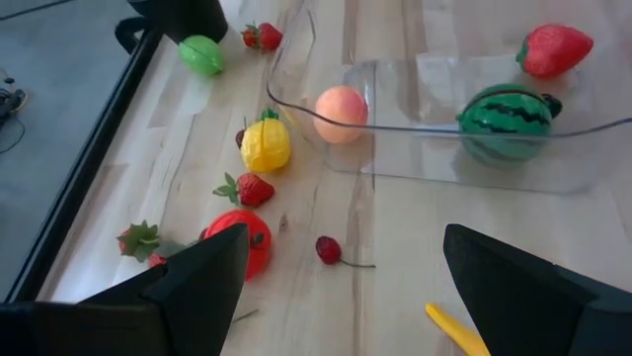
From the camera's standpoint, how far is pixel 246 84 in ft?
1.358

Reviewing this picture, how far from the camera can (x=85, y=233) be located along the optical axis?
0.368 meters

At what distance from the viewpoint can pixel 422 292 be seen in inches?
9.44

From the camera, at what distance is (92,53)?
2.527 meters

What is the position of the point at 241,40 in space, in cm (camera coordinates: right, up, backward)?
(-11.3, 20.6, -46.5)

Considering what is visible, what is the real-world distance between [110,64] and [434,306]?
2.850 metres

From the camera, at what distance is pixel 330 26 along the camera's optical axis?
0.422m

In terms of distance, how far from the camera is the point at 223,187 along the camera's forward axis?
0.302 m

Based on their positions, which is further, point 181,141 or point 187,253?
point 181,141

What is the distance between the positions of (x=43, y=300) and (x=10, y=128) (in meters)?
2.832

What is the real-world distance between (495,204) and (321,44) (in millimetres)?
283

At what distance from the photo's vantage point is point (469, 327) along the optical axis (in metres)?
0.220

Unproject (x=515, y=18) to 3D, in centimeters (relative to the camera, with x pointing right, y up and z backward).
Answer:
(21.2, 17.5, -34.1)

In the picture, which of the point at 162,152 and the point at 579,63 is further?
the point at 162,152

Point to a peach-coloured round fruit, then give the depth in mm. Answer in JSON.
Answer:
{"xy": [340, 113], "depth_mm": 286}

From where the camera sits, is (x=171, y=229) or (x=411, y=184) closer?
(x=411, y=184)

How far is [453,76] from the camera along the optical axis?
1.072ft

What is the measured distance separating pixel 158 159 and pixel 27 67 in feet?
11.272
